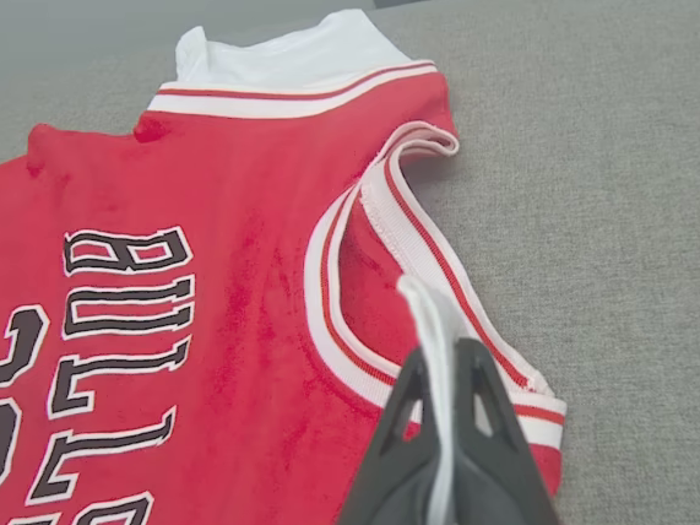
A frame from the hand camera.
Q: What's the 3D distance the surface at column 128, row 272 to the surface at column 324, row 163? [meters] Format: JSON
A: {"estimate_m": 0.099}
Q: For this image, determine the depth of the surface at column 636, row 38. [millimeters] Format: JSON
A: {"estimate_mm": 281}
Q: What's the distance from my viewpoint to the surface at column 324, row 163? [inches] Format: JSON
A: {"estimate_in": 11.0}
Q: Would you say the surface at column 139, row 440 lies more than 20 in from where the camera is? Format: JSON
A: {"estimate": false}
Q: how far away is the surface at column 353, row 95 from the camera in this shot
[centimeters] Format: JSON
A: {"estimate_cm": 30.0}
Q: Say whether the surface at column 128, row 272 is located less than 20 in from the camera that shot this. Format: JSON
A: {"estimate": true}
